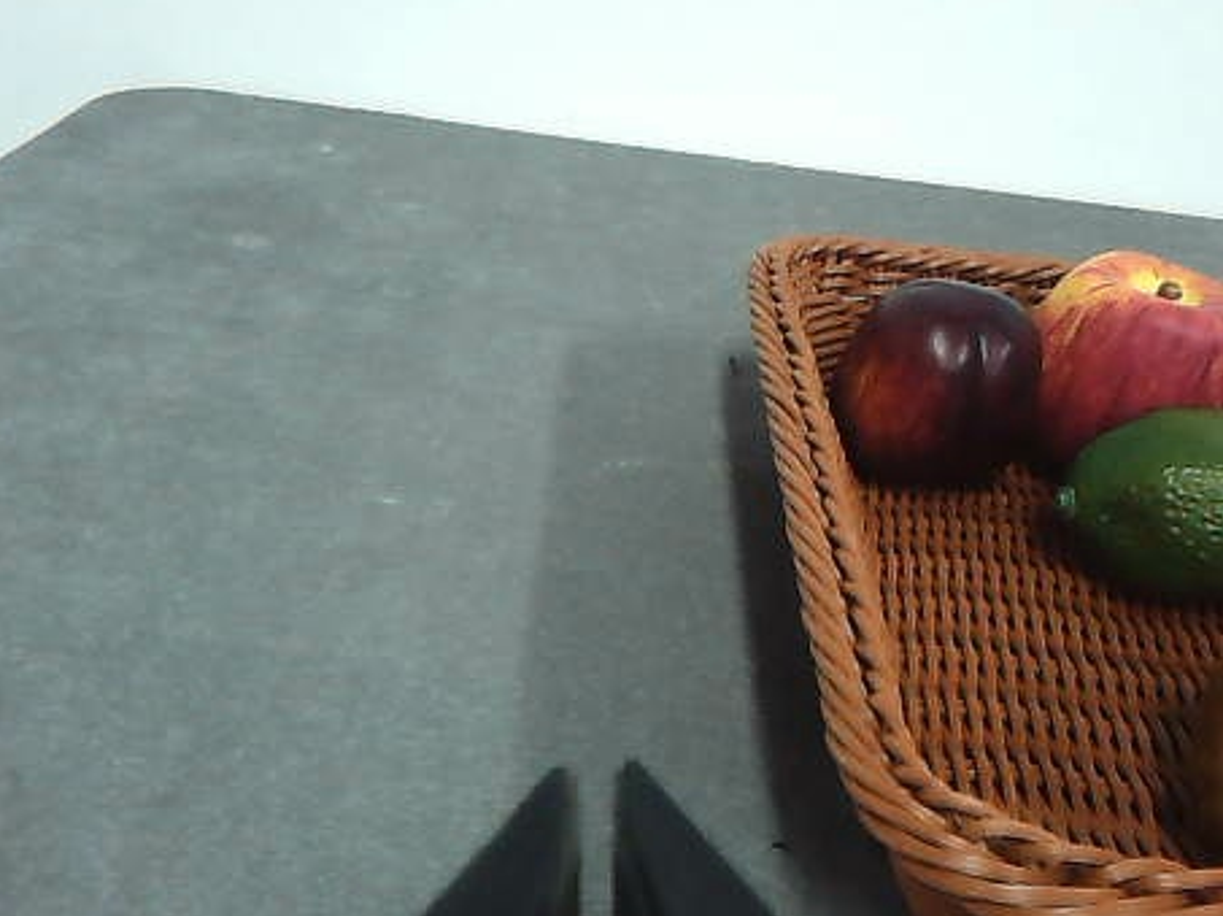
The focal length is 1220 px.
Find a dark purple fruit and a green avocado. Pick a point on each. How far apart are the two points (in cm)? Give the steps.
Dark purple fruit: pixel (938, 376), depth ~ 36.6 cm
Green avocado: pixel (1216, 501), depth ~ 32.7 cm
Offset across the image ~ 7.3 cm
Depth offset = 36.6 - 32.7 = 3.9 cm
Total distance = sqrt(offset across the image**2 + depth offset**2) = sqrt(7.3**2 + 3.9**2) = 8.3 cm
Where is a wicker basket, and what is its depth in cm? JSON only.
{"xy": [905, 793], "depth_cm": 20.8}
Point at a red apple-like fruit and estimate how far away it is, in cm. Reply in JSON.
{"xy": [1143, 344], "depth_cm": 36.6}
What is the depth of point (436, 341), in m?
0.47
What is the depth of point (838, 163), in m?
0.72
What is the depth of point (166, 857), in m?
0.25
